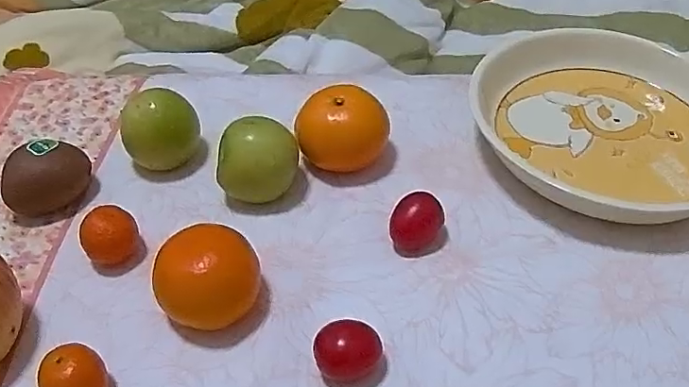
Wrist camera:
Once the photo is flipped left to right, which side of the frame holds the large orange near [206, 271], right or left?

right

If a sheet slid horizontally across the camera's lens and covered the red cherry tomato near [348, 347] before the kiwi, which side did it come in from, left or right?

right

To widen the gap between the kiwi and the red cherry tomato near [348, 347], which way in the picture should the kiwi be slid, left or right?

left

